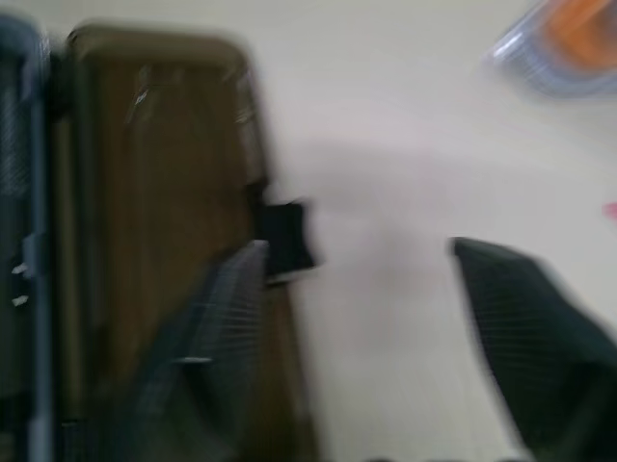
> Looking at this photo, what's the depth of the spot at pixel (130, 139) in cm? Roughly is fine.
Around 17cm
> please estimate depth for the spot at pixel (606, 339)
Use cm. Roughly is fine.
Around 6cm
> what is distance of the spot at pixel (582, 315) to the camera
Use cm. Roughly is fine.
Around 6cm
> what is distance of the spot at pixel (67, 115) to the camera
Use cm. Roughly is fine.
Around 16cm
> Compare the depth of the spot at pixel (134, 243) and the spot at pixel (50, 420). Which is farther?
The spot at pixel (134, 243)
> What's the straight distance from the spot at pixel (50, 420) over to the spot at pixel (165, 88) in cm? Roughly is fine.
Around 14cm
